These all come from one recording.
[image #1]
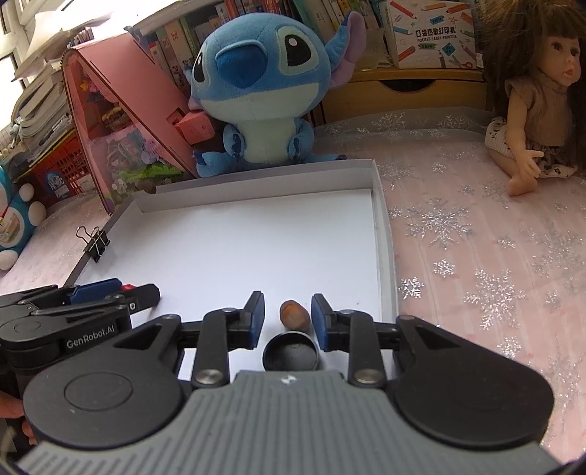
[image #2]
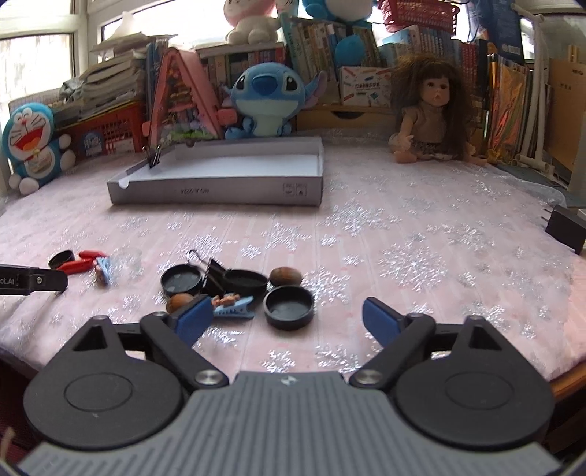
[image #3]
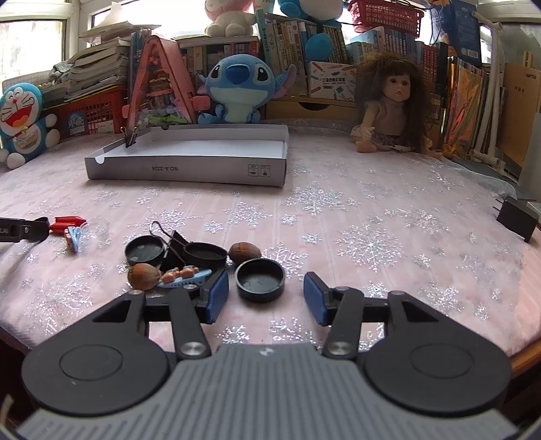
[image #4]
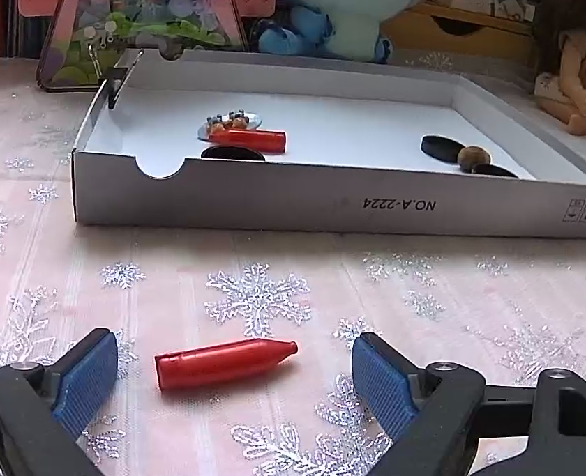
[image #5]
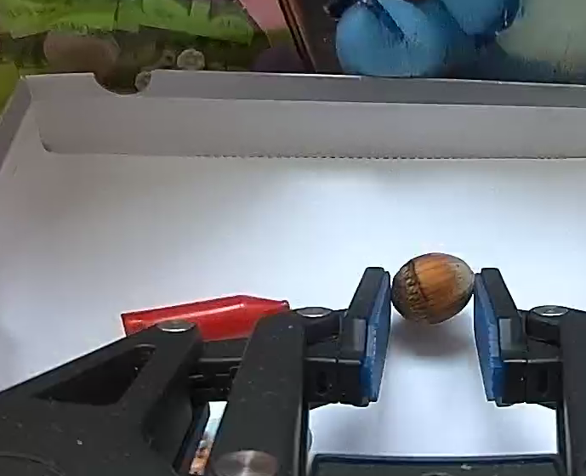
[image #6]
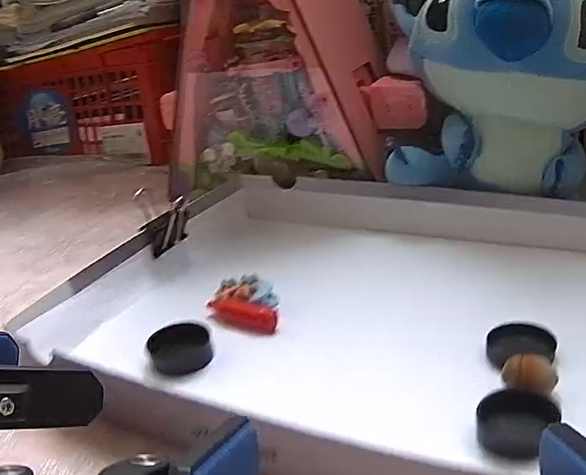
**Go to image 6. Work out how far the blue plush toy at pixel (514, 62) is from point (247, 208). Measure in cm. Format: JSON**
{"estimate_cm": 21.8}

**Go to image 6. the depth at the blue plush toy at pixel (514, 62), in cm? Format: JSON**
{"estimate_cm": 34.6}

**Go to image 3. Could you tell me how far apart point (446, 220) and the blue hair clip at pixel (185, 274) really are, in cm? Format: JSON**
{"estimate_cm": 28.3}

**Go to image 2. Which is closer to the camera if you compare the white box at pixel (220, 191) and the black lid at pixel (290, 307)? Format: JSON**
{"estimate": "black lid"}

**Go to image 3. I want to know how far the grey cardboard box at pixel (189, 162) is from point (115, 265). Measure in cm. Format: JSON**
{"estimate_cm": 16.1}

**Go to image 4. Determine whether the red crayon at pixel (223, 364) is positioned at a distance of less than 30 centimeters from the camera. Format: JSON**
{"estimate": true}

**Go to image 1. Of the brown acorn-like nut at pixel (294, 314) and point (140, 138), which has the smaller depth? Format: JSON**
{"estimate": "brown acorn-like nut at pixel (294, 314)"}

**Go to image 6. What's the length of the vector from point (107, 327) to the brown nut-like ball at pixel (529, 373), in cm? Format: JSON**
{"estimate_cm": 22.8}

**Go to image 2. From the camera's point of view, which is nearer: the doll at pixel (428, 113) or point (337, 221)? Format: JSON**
{"estimate": "point (337, 221)"}

